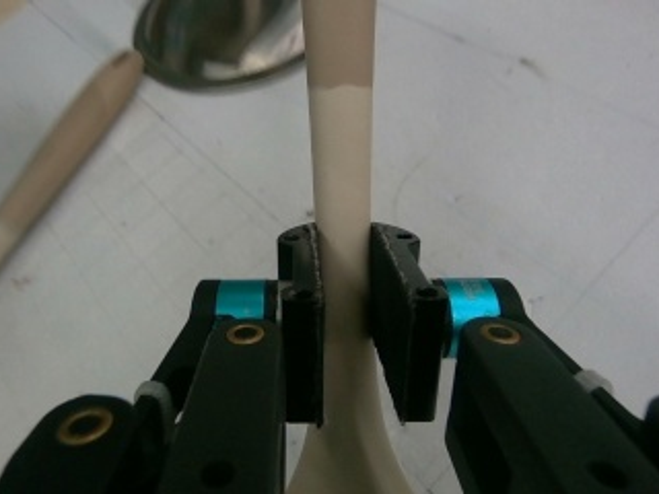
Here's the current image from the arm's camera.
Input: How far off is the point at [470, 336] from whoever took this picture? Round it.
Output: Roughly 7 centimeters
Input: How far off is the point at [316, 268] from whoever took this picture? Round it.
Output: Roughly 9 centimeters
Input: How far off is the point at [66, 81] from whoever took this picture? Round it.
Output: Roughly 26 centimeters
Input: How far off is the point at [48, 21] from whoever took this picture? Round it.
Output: Roughly 30 centimeters
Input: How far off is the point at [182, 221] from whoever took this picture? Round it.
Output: Roughly 20 centimeters
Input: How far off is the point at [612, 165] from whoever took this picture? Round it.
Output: Roughly 17 centimeters
